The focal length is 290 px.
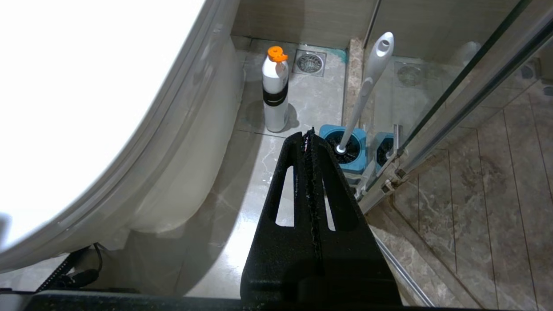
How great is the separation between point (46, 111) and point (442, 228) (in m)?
0.758

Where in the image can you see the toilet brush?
(368, 84)

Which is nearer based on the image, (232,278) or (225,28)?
(225,28)

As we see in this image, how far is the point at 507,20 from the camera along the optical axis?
20.2cm

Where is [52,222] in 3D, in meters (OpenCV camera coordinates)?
(-0.225, 0.067, 0.281)

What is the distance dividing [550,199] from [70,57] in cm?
102.9

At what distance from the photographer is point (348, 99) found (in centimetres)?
78.1

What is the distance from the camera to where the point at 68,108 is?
312 millimetres

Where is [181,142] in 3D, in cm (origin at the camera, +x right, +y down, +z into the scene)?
(-14.4, -2.0, 43.0)

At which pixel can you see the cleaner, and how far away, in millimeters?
(275,94), 644 millimeters

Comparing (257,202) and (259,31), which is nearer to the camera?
(257,202)

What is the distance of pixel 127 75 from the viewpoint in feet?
1.075

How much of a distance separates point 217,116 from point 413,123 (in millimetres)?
452

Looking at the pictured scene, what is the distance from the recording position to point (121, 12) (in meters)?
0.368

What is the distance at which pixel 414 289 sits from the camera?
1.894ft

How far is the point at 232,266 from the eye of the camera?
654mm

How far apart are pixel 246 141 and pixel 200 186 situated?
7.32 inches

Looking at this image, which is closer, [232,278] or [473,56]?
[473,56]

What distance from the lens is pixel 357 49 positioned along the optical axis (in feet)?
2.814

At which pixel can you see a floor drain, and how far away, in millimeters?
(310, 62), 905 millimeters
